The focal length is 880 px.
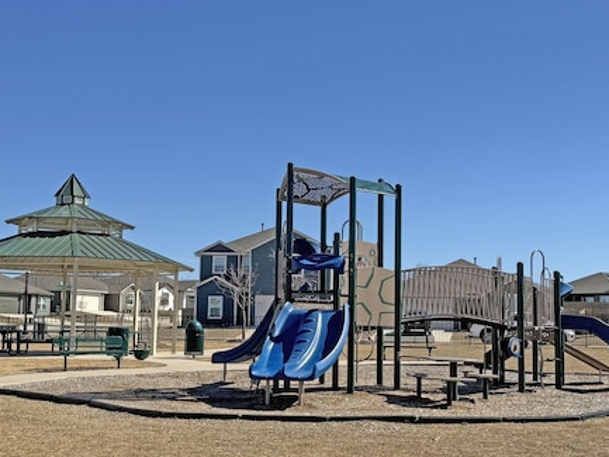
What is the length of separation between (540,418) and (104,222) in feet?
63.2

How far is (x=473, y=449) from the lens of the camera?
369 inches

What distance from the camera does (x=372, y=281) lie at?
15726 mm

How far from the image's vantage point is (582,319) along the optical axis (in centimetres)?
1779

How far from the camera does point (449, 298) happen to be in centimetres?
1607

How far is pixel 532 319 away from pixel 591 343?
2760 centimetres

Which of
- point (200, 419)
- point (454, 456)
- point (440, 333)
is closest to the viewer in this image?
point (454, 456)

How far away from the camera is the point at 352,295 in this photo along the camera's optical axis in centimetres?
1492

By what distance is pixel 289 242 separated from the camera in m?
15.7

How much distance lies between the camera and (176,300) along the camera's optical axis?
2708 centimetres

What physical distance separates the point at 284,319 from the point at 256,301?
150 ft

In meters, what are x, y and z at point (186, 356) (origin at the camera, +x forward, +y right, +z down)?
(26.77, -3.56, 3.86)

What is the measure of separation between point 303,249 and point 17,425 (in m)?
6.58

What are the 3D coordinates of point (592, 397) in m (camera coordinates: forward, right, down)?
(15.37, 5.10, 2.99)

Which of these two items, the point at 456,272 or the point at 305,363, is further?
the point at 456,272

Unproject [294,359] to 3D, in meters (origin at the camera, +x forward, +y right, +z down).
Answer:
(13.64, -0.15, 2.02)

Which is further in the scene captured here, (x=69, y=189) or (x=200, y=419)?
(x=69, y=189)

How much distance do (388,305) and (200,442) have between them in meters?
6.68

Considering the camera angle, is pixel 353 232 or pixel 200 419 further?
pixel 353 232

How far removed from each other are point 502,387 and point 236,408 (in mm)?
6013

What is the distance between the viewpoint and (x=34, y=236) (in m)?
27.3

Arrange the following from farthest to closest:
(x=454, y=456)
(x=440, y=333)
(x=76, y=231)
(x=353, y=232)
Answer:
(x=440, y=333) → (x=76, y=231) → (x=353, y=232) → (x=454, y=456)

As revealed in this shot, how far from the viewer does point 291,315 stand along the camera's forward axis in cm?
1503
